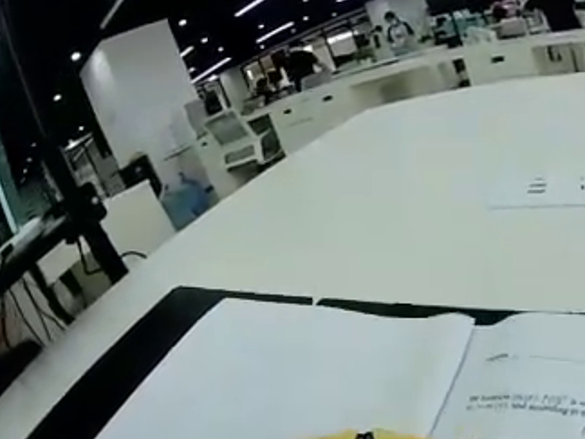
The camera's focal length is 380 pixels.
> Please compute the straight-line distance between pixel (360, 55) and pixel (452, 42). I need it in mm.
1388 millimeters
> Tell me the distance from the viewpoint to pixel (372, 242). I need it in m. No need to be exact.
0.27 meters
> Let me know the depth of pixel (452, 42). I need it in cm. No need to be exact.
485 centimeters
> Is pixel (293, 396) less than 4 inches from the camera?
no
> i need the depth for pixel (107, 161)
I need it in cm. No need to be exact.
506 centimeters
